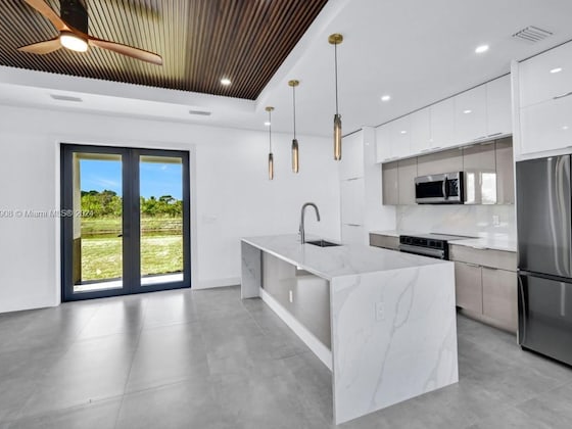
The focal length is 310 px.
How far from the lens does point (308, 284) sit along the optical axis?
2762mm

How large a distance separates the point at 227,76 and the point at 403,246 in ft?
10.2

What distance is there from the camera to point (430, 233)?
4378 mm

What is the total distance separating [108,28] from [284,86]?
166cm

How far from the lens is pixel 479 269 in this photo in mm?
3163

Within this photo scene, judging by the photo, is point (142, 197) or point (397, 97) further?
point (142, 197)

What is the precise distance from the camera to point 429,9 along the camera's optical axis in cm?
213

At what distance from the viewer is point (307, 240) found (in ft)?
11.9

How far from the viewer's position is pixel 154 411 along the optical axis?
6.69ft

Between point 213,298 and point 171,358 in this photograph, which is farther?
point 213,298

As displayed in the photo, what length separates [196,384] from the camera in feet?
7.55

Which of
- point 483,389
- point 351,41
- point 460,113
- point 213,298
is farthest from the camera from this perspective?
point 213,298

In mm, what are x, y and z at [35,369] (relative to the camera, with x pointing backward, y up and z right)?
(-2554, -1252, -2024)

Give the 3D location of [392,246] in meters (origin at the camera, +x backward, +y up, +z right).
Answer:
(-4.39, -0.46, 1.54)

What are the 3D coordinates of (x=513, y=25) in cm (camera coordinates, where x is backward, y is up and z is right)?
(-227, 143, 172)

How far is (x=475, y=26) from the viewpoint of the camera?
2298 mm

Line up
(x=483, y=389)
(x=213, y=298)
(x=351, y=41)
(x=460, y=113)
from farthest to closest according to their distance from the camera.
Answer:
(x=213, y=298) > (x=460, y=113) > (x=351, y=41) > (x=483, y=389)

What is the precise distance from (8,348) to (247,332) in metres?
2.15

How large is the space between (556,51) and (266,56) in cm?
255

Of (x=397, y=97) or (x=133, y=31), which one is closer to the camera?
(x=133, y=31)

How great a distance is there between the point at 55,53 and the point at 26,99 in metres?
1.04

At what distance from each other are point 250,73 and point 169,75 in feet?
3.15

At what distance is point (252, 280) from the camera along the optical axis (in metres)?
4.36
